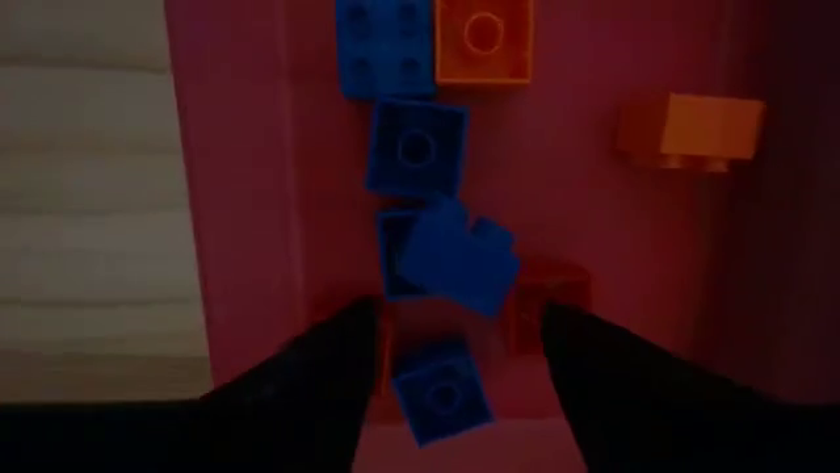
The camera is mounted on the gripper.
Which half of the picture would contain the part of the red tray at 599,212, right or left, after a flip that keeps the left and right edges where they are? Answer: right
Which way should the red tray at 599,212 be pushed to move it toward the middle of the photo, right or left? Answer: left
